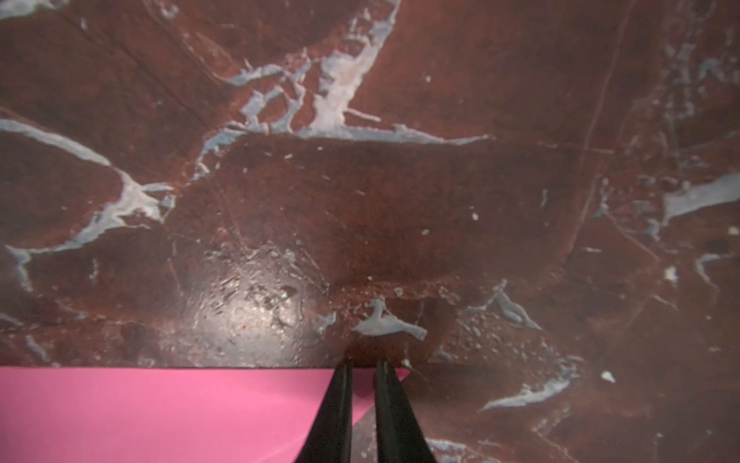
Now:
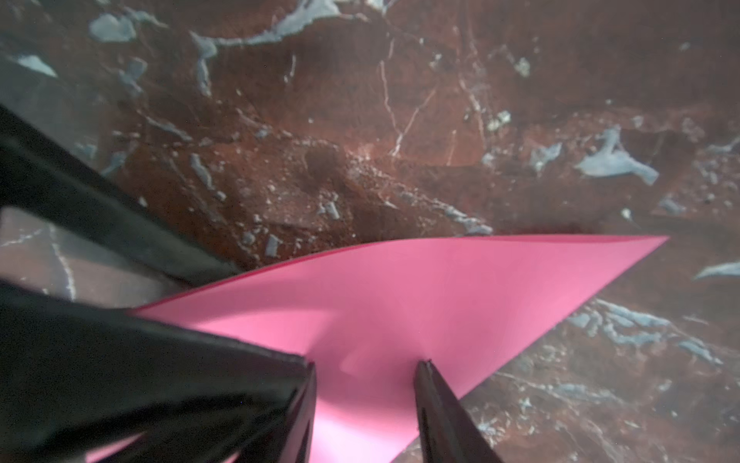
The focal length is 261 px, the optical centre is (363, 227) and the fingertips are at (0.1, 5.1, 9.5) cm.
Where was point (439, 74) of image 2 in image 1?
[219, 265]
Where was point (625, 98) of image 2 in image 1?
[383, 274]
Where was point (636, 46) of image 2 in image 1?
[382, 234]
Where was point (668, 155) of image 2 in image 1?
[432, 316]
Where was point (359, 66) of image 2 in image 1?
[150, 263]
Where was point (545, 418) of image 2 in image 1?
out of view
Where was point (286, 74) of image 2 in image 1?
[91, 272]
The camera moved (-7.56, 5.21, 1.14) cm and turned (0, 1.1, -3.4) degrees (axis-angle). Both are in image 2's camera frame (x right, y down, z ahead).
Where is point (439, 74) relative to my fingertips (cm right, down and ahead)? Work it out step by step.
Same point in image 1: (219, 265)
Lens distortion: small
Corrected for the turn = (219, 265) rotated by (0, -1.1, 3.4) degrees = (210, 257)
Parallax in x = 210 - 439 = -229 px
Pixels from centre = 210 - 363 = -153 px
Depth = (focal length × move right - pixels from centre × move ahead) / parallax = (261 × (-7.56) - (-153) × 1.14) / (-229) = (-1973.16 - (-174.42)) / (-229) = -1798.74 / (-229) = 7.9 cm
Right of the camera ≈ 2.3 cm
Down from the camera ≈ -4.3 cm
Offset = (right, down, depth) - fingertips = (2.3, -4.3, 7.9) - (0.1, 5.1, 9.5) = (2.2, -9.4, -1.6) cm
Would the fingertips close on that exact spot? no
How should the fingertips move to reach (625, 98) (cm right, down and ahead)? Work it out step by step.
Same point in image 1: (383, 274)
Lens distortion: small
Corrected for the turn = (383, 274) rotated by (0, -1.1, 3.4) degrees = (375, 275)
Parallax in x = 375 - 625 = -250 px
Pixels from centre = 375 - 363 = 12 px
Depth = (focal length × move right - pixels from centre × move ahead) / parallax = (261 × (-7.56) - 12 × 1.14) / (-250) = (-1973.16 - 13.68) / (-250) = -1986.84 / (-250) = 7.9 cm
Right of the camera ≈ 8.0 cm
Down from the camera ≈ -3.7 cm
Offset = (right, down, depth) - fingertips = (8.0, -3.7, 7.9) - (0.1, 5.1, 9.5) = (7.9, -8.8, -1.6) cm
Would the fingertips close on that exact spot? no
